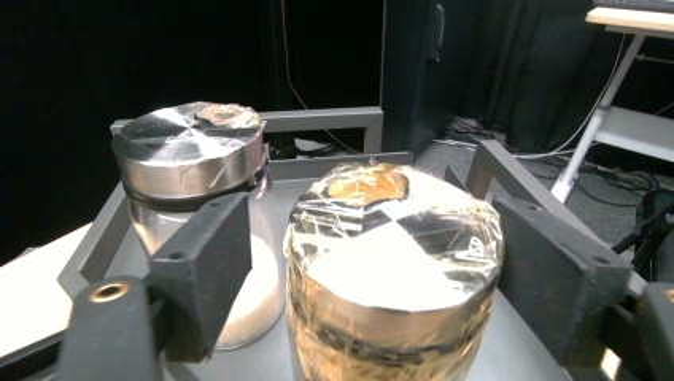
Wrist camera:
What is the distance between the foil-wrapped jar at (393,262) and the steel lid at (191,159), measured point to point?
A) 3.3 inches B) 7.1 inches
A
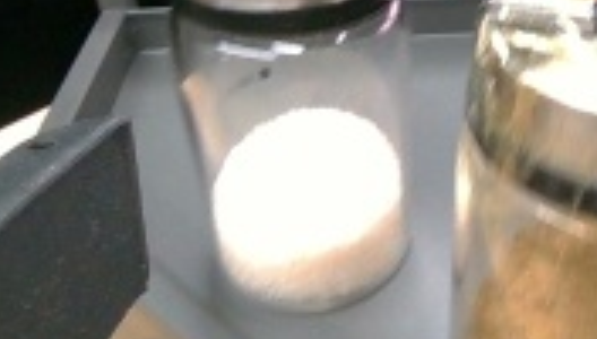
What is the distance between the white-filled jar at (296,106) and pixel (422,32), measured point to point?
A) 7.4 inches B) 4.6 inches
A
